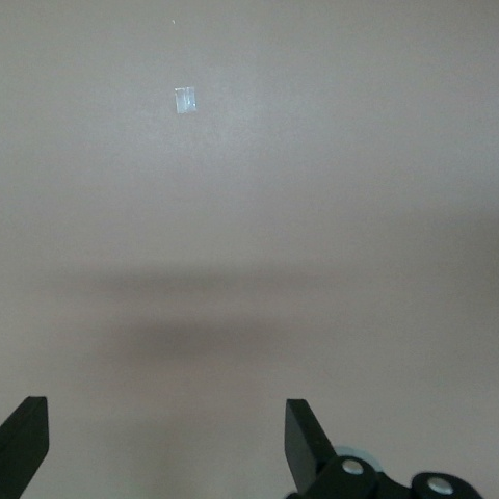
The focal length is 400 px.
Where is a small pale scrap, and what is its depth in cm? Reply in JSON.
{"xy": [186, 104], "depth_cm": 51.4}
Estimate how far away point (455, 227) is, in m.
0.528
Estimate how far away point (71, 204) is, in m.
0.539
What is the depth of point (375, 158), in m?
0.518
